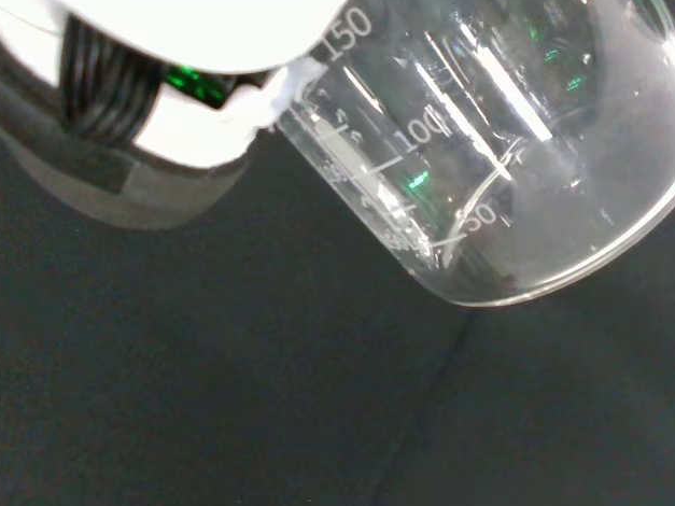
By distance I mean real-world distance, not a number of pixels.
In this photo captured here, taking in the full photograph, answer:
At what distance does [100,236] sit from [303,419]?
10.7 centimetres

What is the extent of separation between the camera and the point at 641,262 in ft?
1.18

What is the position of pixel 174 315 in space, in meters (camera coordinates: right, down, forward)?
(-0.060, 0.023, 0.245)

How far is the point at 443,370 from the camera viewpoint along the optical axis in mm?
300

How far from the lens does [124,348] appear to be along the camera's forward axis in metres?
0.24

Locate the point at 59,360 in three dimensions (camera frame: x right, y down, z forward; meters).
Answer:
(-0.095, 0.037, 0.227)

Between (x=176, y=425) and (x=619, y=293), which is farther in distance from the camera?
(x=619, y=293)

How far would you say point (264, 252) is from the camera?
0.26 m

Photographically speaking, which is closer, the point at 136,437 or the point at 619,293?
the point at 136,437

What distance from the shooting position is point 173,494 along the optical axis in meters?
0.24

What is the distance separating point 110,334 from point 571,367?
226mm

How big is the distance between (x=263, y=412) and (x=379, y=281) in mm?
74

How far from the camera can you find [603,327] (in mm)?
347

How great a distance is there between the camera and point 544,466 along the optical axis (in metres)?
0.33

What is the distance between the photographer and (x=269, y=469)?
0.26 metres

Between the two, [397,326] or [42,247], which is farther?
[397,326]

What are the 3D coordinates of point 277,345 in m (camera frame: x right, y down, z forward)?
(-0.024, 0.037, 0.264)

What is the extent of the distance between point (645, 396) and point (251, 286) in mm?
235

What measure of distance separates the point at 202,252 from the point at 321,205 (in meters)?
0.05

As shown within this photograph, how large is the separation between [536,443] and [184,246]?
0.650 feet

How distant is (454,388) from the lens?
30.3 centimetres
